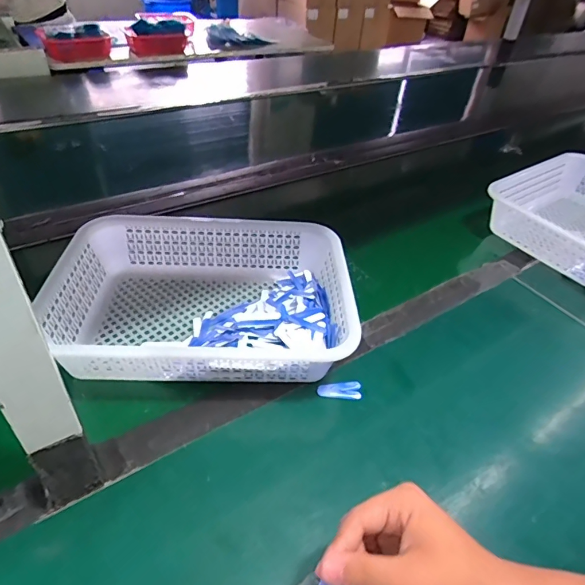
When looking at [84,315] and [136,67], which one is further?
[136,67]

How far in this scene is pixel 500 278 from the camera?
0.737 meters

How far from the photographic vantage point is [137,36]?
155.4 centimetres

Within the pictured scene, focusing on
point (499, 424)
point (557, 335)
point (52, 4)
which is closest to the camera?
point (499, 424)

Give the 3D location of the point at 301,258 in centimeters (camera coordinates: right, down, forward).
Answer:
(1.3, -5.1, 65.9)

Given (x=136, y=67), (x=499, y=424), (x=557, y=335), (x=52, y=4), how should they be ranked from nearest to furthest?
(x=499, y=424) → (x=557, y=335) → (x=136, y=67) → (x=52, y=4)

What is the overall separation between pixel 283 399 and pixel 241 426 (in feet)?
0.186

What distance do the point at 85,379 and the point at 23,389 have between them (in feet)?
0.695

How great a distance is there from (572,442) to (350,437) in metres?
0.268

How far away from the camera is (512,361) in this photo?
60.2 cm

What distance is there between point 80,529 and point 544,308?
0.680m

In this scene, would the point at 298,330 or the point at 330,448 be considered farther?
the point at 298,330

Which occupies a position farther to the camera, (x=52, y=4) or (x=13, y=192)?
(x=52, y=4)

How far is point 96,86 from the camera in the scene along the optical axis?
5.318 ft

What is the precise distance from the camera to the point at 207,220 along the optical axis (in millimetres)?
625

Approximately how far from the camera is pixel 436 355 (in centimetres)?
57.8

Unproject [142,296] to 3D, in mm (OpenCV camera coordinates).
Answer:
(-213, 6, 618)

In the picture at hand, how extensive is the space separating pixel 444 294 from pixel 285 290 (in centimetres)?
24.7

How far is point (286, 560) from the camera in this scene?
15.24 inches

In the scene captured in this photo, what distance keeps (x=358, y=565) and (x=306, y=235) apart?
0.441 metres

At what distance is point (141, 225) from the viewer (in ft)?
2.059

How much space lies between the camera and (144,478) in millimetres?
423

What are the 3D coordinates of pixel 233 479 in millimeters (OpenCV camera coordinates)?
(-59, 187, 435)
